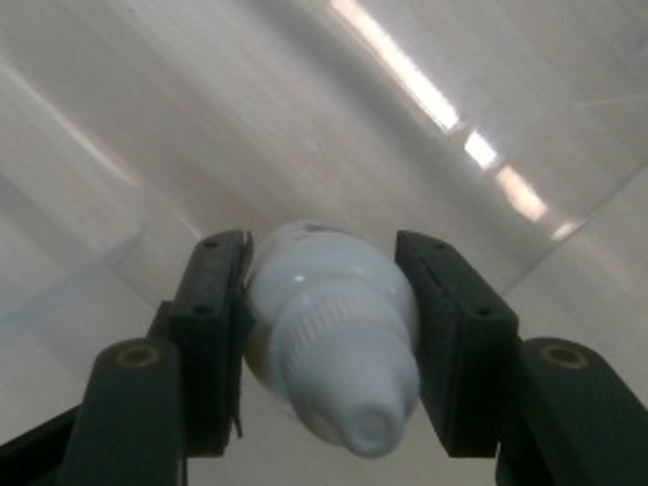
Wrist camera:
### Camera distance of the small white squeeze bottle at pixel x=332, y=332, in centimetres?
7.4

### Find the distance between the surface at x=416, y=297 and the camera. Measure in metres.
0.094

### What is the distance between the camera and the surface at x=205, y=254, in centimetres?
9.5

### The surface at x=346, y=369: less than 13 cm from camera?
Yes

